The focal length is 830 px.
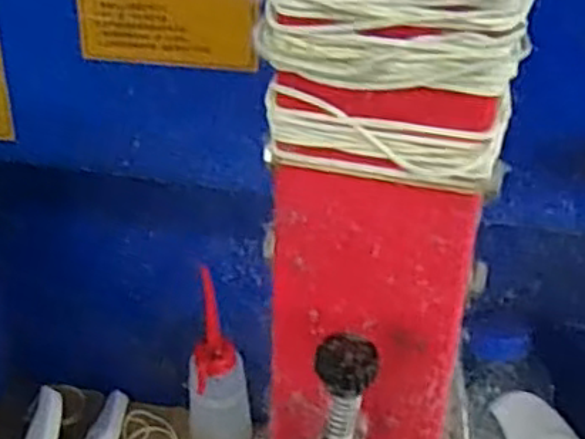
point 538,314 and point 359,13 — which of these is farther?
point 538,314

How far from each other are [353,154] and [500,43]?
4.7cm

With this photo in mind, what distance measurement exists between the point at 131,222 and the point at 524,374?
1.030 ft

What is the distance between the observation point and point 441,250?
250 mm

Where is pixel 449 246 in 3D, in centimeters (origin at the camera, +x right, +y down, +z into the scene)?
(4.4, 0.8, 24.9)

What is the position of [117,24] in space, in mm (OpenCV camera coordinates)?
(-94, -105, 441)

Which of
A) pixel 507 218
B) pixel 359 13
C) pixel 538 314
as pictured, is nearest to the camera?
pixel 359 13

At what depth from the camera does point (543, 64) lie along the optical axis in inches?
16.34

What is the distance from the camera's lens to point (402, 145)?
0.232 m

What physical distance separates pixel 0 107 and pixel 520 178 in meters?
0.294

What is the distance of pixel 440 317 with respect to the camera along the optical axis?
263 mm

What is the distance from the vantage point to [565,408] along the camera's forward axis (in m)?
0.608

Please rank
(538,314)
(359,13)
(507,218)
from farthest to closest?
(538,314)
(507,218)
(359,13)

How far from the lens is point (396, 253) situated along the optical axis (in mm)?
254

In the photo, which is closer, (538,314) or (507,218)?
(507,218)

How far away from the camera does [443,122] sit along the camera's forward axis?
234mm

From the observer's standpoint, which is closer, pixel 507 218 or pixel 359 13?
pixel 359 13

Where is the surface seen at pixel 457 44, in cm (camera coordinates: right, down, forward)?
(4.0, -4.4, 21.7)

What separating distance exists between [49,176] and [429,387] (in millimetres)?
420

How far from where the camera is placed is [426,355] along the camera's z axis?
270mm

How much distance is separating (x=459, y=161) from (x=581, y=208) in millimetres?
239

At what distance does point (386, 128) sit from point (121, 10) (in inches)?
9.78

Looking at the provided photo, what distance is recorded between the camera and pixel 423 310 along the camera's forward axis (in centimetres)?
26.2
